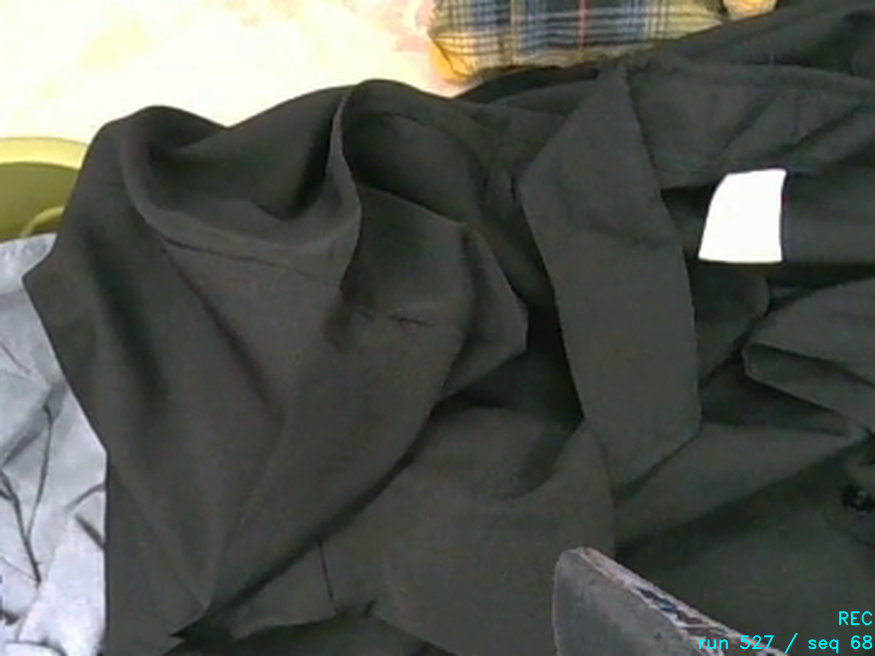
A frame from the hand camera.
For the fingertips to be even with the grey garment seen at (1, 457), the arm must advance 0.154 meters.
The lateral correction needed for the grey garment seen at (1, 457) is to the left.
